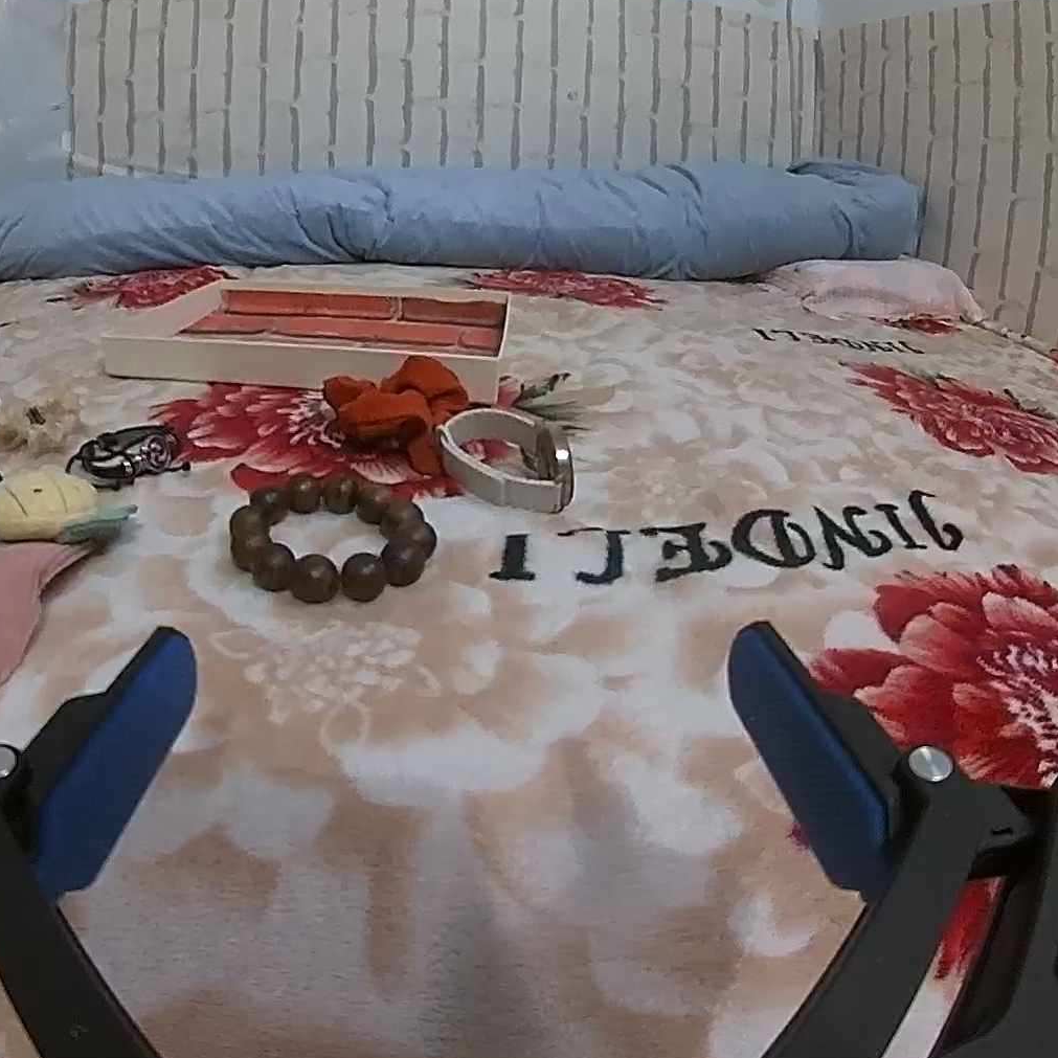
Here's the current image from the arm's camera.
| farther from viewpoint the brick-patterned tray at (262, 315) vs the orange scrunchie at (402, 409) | brick-patterned tray |
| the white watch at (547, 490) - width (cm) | 7 |
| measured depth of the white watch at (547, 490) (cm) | 32 |
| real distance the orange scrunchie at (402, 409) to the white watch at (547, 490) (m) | 0.09 |
